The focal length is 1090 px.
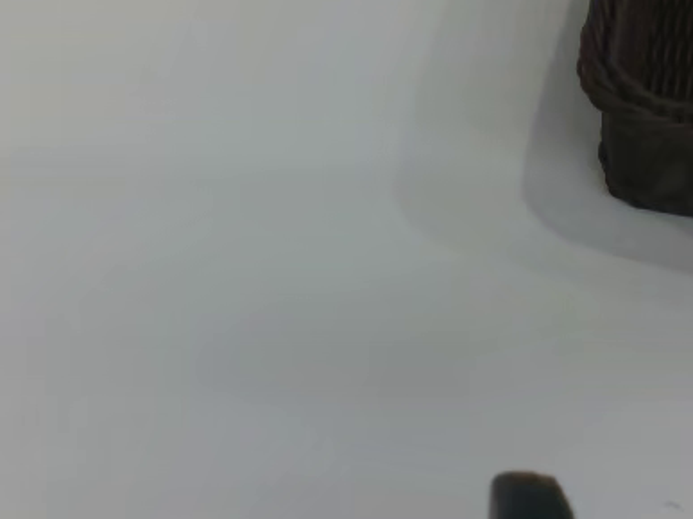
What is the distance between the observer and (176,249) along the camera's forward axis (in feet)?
1.753

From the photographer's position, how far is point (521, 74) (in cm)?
58.2

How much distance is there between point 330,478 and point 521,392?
96 mm

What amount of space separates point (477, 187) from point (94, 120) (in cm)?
19.9

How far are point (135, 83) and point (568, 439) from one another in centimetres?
28.8

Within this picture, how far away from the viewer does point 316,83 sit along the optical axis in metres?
0.581

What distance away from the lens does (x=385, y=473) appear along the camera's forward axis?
0.480m

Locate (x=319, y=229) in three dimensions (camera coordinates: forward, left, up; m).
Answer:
(0.539, 0.013, 0.015)

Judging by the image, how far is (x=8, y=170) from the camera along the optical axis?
557 millimetres

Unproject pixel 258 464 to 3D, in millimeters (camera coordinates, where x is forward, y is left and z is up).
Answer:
(482, 39, -91)

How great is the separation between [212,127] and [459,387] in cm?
18.8

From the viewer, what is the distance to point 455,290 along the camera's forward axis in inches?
20.57

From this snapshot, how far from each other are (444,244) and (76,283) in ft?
0.584

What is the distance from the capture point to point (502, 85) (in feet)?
1.900

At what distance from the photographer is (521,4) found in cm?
60.4

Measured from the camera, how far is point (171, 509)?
0.473 meters

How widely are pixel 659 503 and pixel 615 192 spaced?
0.506ft

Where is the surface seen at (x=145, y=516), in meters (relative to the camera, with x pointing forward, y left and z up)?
(0.472, 0.086, -0.111)
